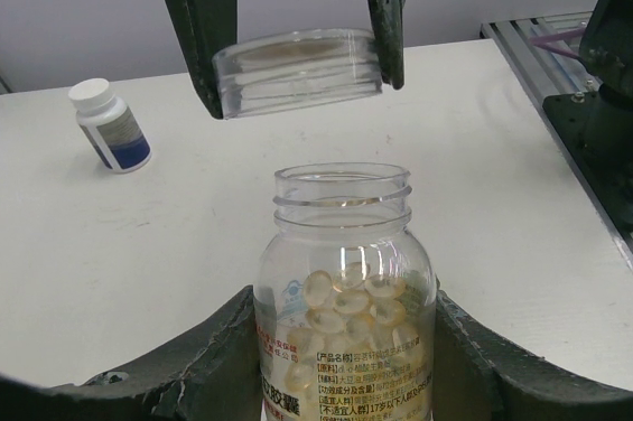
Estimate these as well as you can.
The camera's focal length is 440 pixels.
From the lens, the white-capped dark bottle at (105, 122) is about 425 millimetres away.
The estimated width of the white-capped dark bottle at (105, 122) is 50 millimetres.
